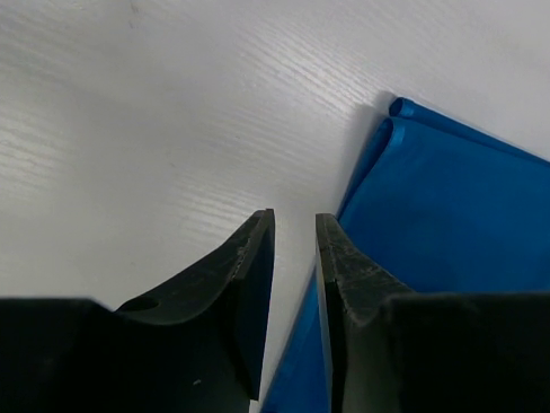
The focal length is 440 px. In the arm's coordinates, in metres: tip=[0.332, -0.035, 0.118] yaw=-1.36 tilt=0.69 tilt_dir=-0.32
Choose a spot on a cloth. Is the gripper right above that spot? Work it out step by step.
Cloth: pixel (454, 209)
Where the gripper would land: (224, 145)
Error right in the picture ~ 0.164 m
Error up in the picture ~ -0.064 m
Picture right, in the arm's axes = (cos(yaw), sin(yaw)) = (cos(-1.36), sin(-1.36)) = (0.209, -0.978)
Picture up, in the arm's axes = (-sin(yaw), cos(yaw)) = (0.978, 0.209)
Move = error right * picture right + error up * picture up = 0.164 * (0.209, -0.978) + (-0.064) * (0.978, 0.209) = (-0.028, -0.174) m
New position = tip + move = (0.332, -0.035) + (-0.028, -0.174) = (0.304, -0.209) m
Length of the move = sqrt((-0.028)**2 + (-0.174)**2) = 0.176 m
Lined up (within 0.02 m)? 0.176 >= 0.02, so no
